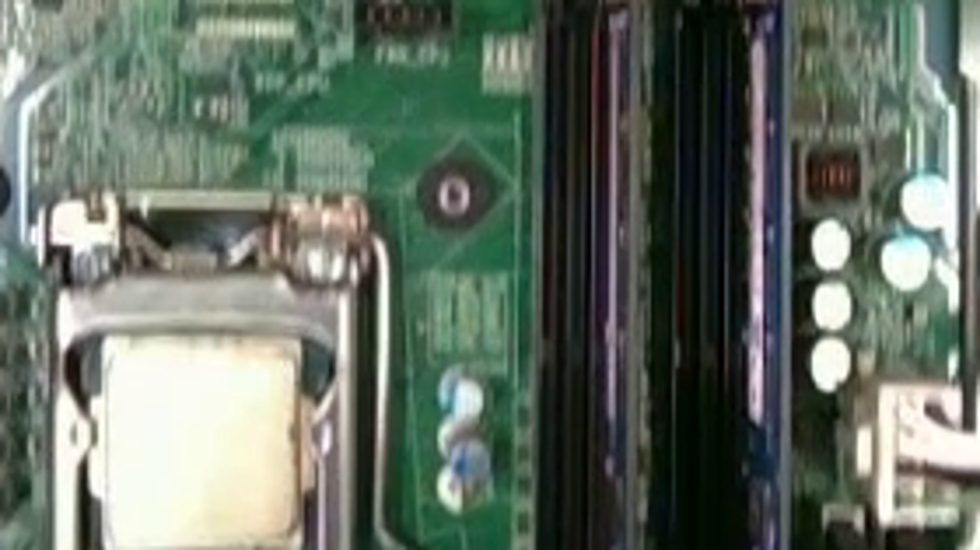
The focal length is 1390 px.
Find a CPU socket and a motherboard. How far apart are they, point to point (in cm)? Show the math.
CPU socket: pixel (208, 376), depth ≈ 21.0 cm
Motherboard: pixel (85, 352), depth ≈ 21.0 cm
Offset in the image plane ≈ 1.9 cm
Depth offset = 21.0 - 21.0 = 0.0 cm
Distance = √(offset in the image plane² + depth offset²) = √(1.9² + 0.0²) = 1.9 cm
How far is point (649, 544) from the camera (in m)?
0.215
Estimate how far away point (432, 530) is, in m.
0.216
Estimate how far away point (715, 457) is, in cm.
21.3
